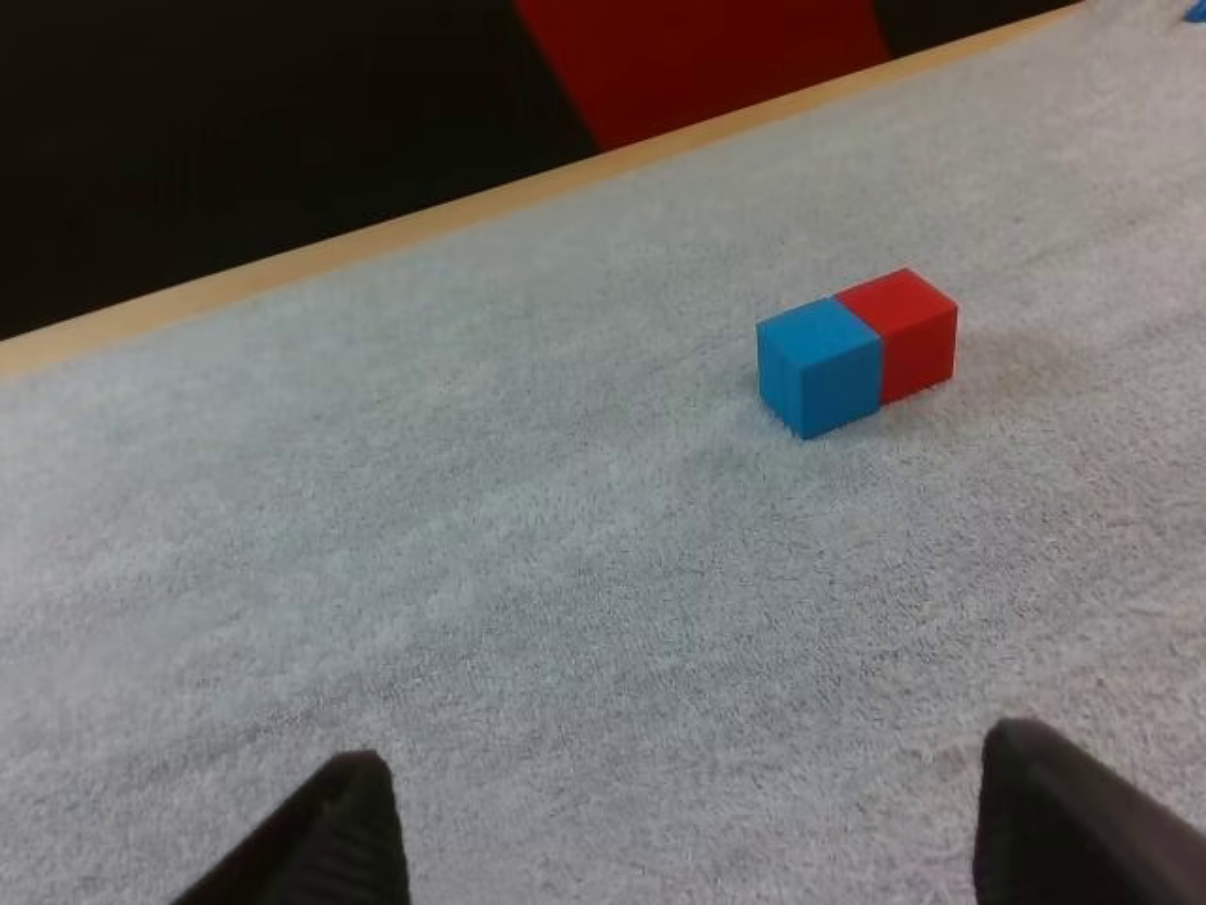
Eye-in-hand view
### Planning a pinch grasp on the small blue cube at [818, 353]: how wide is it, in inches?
About 2.2 inches, judging by the image.

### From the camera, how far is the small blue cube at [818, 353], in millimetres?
Maybe 457 millimetres.

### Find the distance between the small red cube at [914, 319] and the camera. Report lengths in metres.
It's roughly 0.468 metres from the lens.

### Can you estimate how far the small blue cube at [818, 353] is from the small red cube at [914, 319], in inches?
Approximately 1.8 inches.

